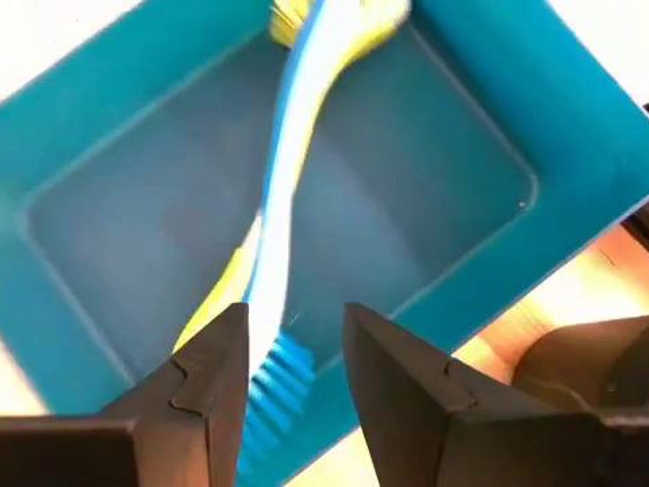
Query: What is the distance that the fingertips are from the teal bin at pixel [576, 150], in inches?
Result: 7.0
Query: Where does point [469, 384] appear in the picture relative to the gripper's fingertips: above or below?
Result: below
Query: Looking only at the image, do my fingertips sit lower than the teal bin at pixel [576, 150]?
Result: yes
